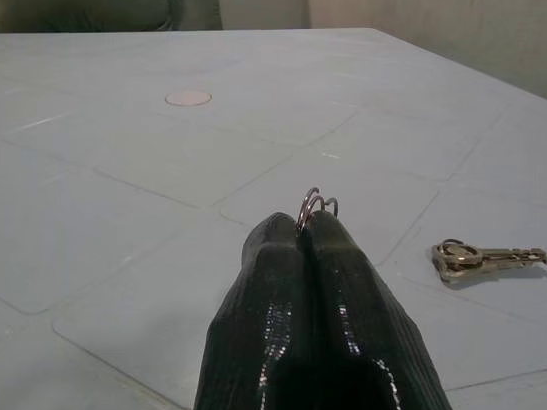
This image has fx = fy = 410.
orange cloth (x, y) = Orange cloth not visible.
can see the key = Yes.
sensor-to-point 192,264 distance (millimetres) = 202
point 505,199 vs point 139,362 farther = point 505,199
